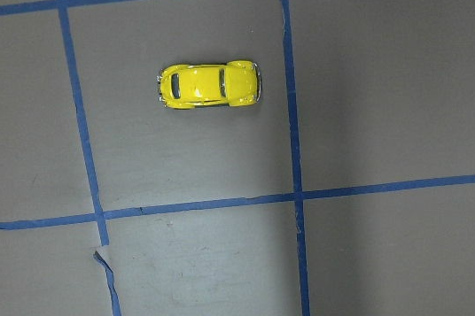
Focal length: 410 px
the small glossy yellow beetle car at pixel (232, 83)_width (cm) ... 4.2
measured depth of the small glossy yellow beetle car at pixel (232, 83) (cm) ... 43.8
